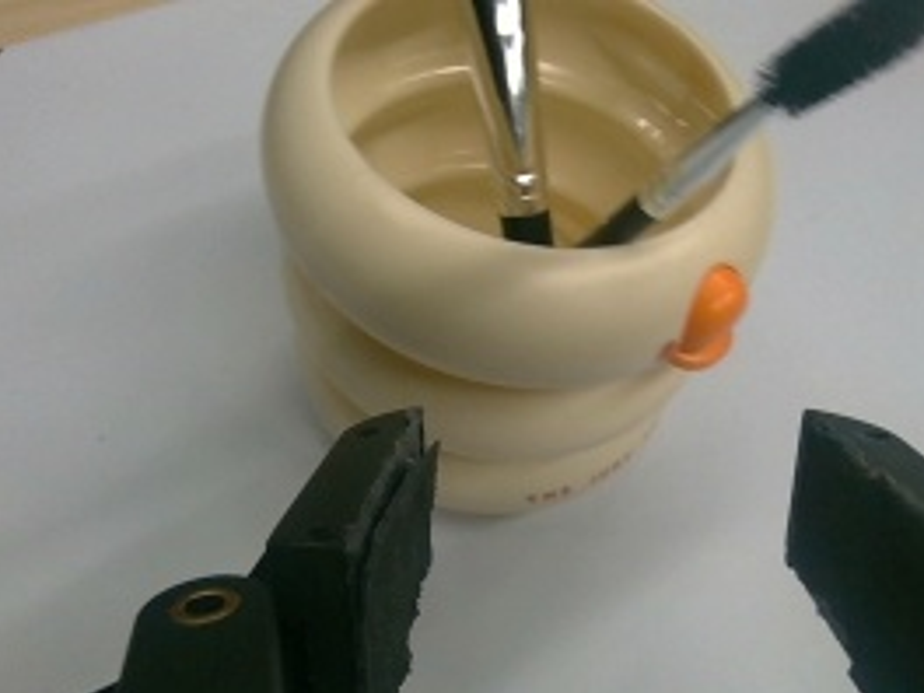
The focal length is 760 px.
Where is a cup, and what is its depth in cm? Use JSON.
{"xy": [544, 341], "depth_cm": 13.0}
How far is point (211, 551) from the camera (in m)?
0.192
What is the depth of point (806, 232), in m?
0.282
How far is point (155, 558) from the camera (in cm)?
18.9
